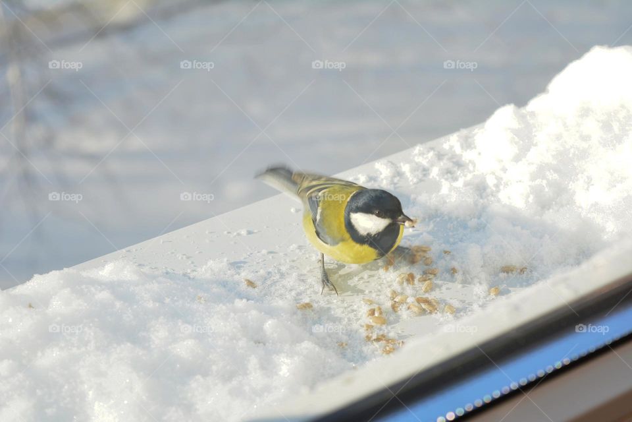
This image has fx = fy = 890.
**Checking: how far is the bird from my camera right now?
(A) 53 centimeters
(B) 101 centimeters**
(A)

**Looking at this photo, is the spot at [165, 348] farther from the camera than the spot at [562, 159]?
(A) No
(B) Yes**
(A)

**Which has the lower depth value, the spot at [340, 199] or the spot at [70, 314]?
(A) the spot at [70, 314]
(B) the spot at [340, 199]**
(A)

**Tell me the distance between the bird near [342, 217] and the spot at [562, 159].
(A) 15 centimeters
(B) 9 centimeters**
(A)

